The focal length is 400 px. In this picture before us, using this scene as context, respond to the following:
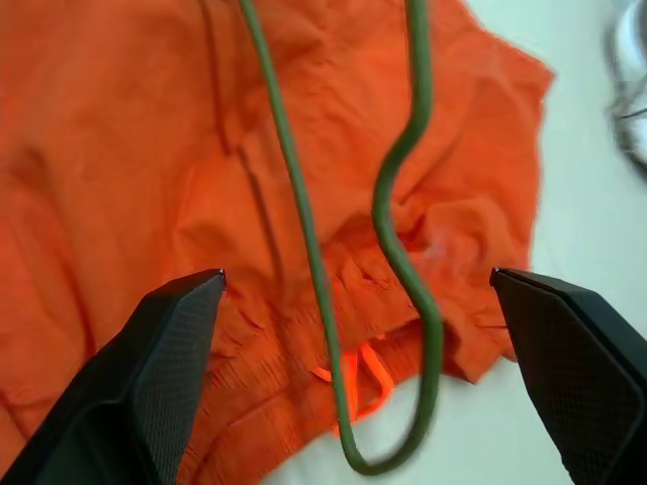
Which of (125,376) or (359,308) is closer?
(125,376)

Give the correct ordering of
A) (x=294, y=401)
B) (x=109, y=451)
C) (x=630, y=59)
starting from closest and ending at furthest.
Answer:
1. (x=109, y=451)
2. (x=294, y=401)
3. (x=630, y=59)

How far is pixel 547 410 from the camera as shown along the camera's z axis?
0.078 meters

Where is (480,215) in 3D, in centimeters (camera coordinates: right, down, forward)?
(8.1, -1.4, 19.9)

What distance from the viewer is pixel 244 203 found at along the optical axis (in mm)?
158

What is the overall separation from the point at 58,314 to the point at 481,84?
0.944ft

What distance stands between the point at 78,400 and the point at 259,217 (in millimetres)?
107

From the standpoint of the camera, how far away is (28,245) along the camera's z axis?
12.4 cm

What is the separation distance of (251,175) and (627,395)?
137 millimetres

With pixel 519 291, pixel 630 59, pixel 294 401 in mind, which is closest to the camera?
pixel 519 291

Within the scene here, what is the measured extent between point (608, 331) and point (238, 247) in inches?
4.64

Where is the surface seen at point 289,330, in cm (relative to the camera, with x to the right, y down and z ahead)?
(-1.2, 3.4, 15.3)

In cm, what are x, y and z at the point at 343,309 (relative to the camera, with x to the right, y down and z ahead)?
(0.9, 2.7, 16.0)

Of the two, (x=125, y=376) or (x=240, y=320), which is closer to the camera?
(x=125, y=376)

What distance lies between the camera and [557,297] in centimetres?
7.5

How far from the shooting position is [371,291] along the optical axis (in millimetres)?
164

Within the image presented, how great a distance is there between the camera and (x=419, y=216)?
199 millimetres

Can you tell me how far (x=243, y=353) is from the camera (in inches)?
5.74

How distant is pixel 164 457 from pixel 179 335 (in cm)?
2.0

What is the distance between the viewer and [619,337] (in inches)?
2.47

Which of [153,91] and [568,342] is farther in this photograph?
[153,91]

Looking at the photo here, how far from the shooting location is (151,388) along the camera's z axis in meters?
0.062

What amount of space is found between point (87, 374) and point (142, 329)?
0.010 meters
